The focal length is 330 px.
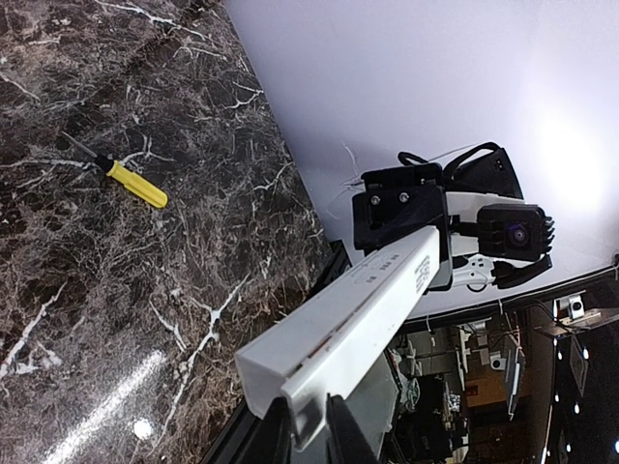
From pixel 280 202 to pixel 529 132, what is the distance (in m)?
0.565

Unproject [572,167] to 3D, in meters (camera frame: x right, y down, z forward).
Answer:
(0.616, -0.150, 0.571)

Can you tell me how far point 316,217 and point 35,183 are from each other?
0.590 meters

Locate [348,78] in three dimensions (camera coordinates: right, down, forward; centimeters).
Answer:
(10.6, -34.7, 68.6)

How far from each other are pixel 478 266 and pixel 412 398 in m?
3.418

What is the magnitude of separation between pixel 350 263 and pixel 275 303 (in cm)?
38.1

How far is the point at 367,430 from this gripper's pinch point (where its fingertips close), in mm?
747

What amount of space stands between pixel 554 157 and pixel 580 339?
569.6cm

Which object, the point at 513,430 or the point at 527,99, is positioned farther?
the point at 513,430

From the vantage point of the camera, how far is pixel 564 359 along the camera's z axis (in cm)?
438.5

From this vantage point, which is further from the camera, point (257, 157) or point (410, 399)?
point (410, 399)

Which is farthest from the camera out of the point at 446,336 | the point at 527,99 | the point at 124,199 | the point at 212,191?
the point at 446,336

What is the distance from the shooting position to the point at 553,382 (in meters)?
4.142

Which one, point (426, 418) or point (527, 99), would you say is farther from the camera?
point (426, 418)

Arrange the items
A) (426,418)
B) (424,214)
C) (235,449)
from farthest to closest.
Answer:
(426,418), (235,449), (424,214)

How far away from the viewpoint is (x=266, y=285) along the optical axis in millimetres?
515

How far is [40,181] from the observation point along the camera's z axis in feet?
0.779

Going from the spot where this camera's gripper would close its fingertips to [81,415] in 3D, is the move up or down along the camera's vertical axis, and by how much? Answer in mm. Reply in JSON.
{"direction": "down", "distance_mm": 104}

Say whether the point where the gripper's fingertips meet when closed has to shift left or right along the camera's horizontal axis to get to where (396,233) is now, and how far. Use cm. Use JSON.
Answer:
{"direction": "right", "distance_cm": 5.6}

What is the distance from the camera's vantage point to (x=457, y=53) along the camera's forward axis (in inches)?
22.93

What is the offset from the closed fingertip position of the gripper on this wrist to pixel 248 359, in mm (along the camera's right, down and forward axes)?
(-19, -15, 5)

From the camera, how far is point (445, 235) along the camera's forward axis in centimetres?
21.4

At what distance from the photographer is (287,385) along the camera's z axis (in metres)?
0.086

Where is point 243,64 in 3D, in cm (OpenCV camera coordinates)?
(-12.5, -36.2, 64.0)

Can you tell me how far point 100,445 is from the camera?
0.711 ft

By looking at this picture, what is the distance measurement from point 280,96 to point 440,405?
3.567 metres

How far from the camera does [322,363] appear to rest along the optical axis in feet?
0.310
